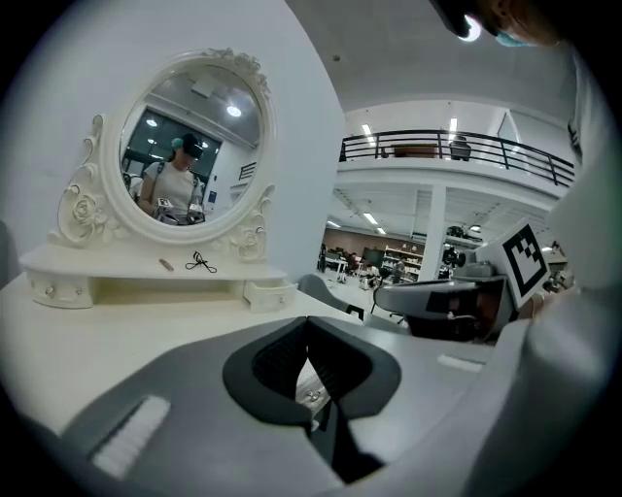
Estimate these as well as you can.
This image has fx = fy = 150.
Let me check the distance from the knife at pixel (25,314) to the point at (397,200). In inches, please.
This photo doesn't show any knife.
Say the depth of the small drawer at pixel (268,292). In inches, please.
About 15.5 inches.
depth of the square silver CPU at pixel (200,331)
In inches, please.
I don't see the square silver CPU anywhere in the frame.
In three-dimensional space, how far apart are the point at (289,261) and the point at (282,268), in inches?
Roughly 2.3 inches in a straight line.
